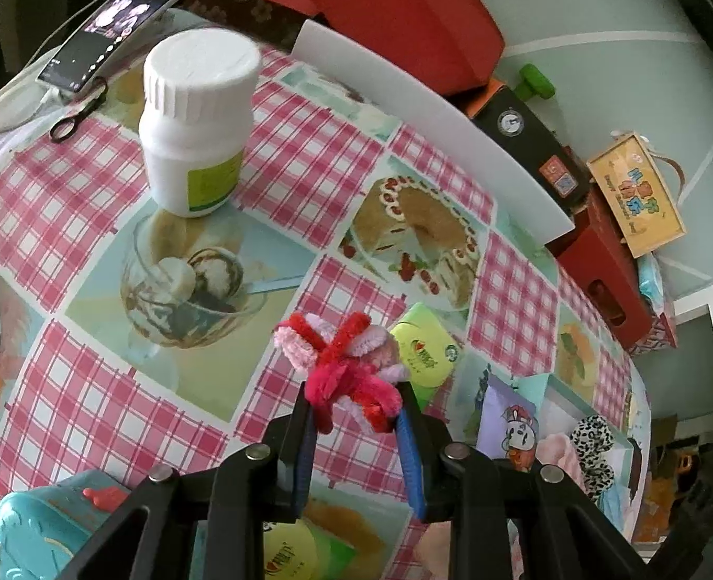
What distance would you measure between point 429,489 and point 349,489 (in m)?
0.118

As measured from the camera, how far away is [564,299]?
0.322 m

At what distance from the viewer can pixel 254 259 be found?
18.4cm

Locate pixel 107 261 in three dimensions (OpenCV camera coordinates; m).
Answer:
(-0.140, -0.019, 0.142)

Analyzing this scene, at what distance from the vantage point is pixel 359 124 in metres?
0.258

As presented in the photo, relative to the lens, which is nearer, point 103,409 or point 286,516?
point 286,516

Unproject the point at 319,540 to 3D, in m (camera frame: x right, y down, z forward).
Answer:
(-0.017, 0.120, 0.119)

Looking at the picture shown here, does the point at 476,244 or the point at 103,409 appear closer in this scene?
the point at 103,409

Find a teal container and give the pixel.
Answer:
(40, 541)

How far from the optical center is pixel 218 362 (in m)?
0.154

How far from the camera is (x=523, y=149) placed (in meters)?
0.304

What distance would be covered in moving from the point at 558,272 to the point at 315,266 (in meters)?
0.300

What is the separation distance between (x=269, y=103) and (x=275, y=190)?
90mm

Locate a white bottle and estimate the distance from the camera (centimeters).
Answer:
(196, 121), 10.5 centimeters

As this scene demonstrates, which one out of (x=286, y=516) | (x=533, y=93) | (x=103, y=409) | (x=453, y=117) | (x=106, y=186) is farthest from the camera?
(x=533, y=93)

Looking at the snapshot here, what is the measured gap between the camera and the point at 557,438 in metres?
0.218

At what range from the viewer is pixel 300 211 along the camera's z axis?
0.208 metres

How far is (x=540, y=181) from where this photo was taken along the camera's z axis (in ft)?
1.072

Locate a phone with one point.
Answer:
(113,29)

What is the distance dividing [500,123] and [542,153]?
0.208 feet
